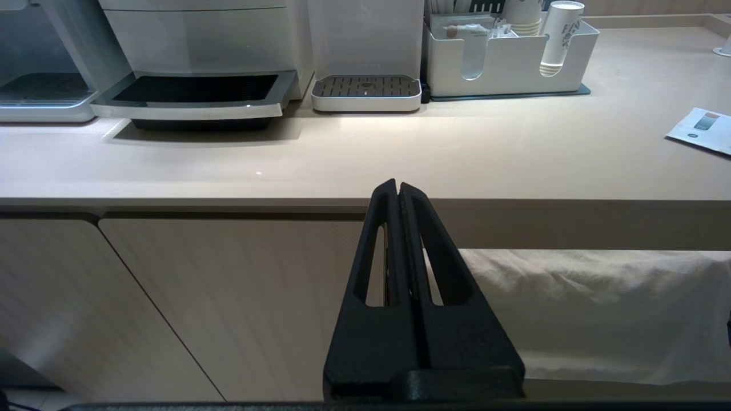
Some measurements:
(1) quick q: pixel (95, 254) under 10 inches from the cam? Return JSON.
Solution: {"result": false}
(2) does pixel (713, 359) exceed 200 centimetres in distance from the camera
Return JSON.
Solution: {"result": false}
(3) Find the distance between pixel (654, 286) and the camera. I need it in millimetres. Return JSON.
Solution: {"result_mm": 741}
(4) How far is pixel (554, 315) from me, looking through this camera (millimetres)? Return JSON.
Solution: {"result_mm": 782}
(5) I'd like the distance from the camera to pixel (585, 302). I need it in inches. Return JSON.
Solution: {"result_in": 30.1}
